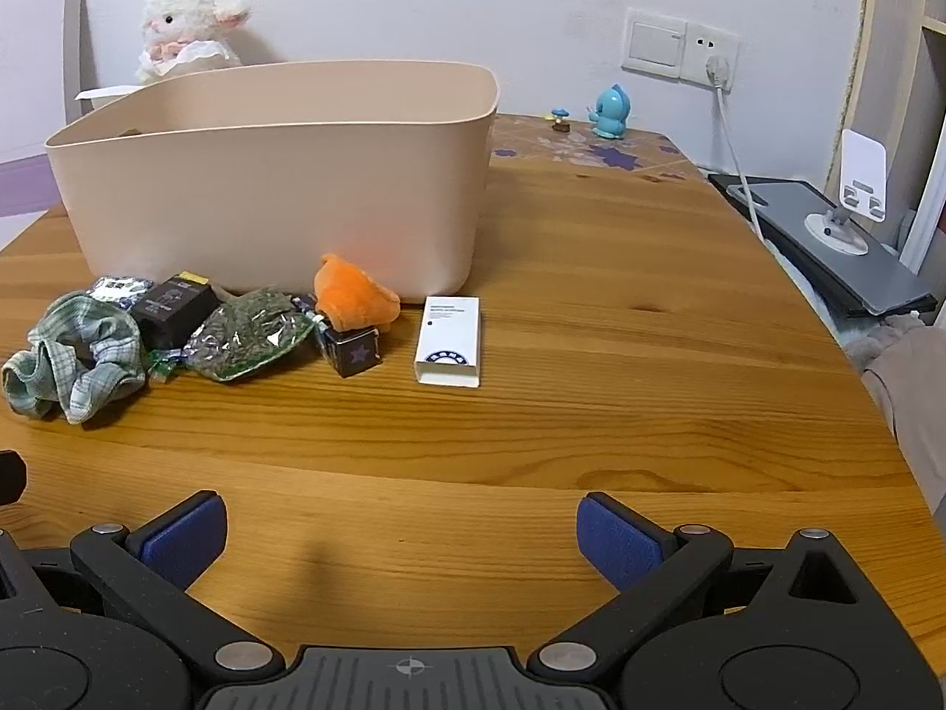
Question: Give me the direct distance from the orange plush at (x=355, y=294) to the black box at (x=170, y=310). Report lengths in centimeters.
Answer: 10.9 cm

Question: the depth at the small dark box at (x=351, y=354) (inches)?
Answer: 11.3 in

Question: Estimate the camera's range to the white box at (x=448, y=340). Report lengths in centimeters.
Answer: 29.1 cm

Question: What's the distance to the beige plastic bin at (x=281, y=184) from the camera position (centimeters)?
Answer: 27.6 cm

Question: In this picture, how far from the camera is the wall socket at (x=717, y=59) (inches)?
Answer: 23.4 in

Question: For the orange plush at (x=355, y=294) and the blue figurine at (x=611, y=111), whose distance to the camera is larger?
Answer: the blue figurine

